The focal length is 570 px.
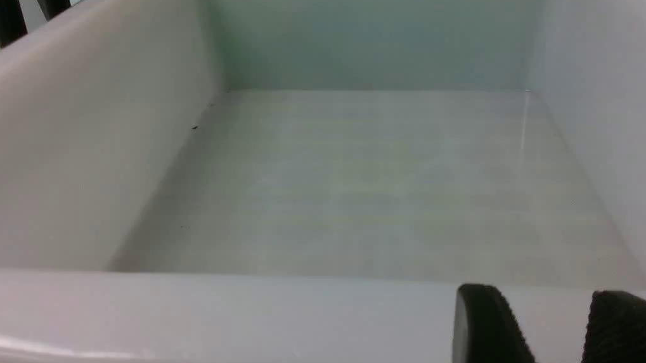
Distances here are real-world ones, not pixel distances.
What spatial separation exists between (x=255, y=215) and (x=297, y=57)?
23.7cm

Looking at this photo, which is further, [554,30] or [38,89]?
[554,30]

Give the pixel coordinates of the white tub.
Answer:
(181, 308)

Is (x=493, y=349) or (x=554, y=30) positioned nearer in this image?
(x=493, y=349)

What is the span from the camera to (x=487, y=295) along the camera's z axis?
0.352ft

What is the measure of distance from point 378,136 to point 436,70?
127 millimetres

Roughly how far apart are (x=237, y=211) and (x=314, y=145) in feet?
0.366

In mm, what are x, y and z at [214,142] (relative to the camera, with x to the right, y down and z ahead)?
(-98, -35, 522)

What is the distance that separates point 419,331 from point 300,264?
231mm

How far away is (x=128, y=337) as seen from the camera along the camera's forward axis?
0.496 feet

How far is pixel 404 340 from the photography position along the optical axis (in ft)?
0.476

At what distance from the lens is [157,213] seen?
0.429m

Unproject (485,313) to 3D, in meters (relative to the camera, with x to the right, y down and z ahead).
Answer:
(0.029, 0.023, 0.101)

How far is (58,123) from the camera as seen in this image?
33.7cm

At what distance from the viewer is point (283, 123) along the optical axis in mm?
544

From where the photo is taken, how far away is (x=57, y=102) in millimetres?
336

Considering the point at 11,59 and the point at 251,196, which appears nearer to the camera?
the point at 11,59

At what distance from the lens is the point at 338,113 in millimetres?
559
